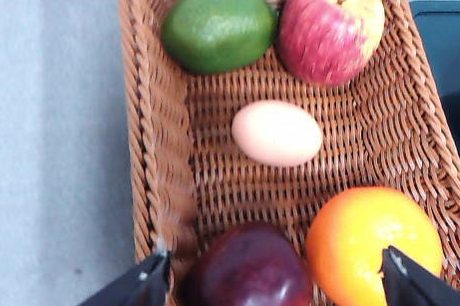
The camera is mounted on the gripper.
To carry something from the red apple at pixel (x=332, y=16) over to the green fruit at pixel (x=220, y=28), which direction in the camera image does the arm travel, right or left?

left

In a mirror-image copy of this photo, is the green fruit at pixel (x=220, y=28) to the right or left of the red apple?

right

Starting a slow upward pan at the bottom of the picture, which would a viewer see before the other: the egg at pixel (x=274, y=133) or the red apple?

the egg

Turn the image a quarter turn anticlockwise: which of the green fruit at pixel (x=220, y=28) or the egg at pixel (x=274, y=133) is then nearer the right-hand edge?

the egg

